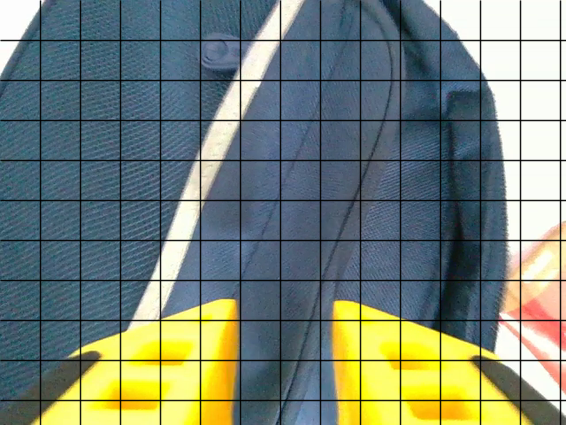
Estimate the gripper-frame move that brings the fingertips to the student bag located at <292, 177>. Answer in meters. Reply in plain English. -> Estimate: 0.002 m to the right, 0.015 m up and 0.061 m forward.
